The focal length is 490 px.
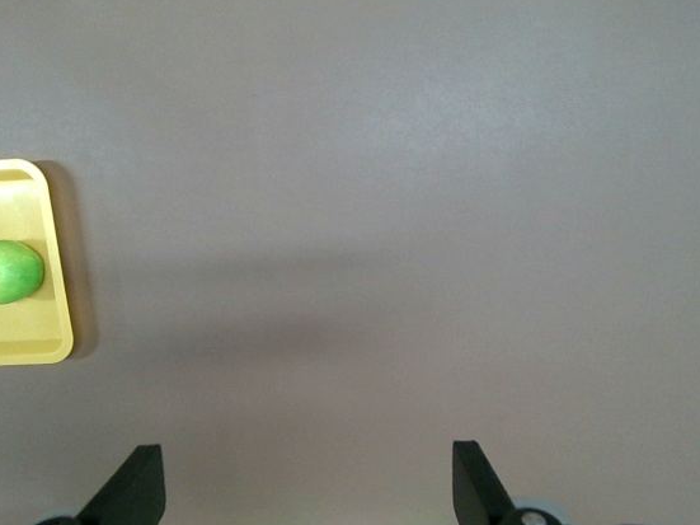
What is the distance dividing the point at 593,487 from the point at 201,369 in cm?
55.3

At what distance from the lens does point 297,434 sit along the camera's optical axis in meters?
0.67

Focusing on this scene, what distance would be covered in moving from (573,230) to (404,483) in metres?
0.40

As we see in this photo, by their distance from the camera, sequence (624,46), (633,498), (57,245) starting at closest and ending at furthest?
(624,46) → (57,245) → (633,498)

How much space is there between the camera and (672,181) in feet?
1.91

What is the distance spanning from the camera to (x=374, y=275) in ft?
2.04

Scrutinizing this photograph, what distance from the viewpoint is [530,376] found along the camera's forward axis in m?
0.64

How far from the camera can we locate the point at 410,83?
0.58m

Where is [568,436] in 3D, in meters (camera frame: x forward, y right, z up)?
(0.647, 0.289, -0.230)

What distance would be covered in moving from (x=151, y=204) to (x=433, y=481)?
52.6 cm

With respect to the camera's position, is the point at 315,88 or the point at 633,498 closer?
the point at 315,88

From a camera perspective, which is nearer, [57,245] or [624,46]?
[624,46]

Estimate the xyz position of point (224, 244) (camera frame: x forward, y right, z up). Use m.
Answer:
(0.624, -0.160, 0.022)

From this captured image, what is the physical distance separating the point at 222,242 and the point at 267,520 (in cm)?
40.5

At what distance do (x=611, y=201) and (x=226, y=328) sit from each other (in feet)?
1.65

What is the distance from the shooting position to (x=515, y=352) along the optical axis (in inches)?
24.80

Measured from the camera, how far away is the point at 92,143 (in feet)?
2.00

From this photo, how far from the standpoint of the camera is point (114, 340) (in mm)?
655

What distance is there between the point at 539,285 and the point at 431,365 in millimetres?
169

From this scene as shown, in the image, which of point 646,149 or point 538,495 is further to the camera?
point 538,495

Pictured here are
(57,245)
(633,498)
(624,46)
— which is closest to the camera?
(624,46)

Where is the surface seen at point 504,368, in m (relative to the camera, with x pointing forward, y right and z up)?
(0.634, 0.200, -0.136)

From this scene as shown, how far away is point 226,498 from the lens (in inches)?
27.19
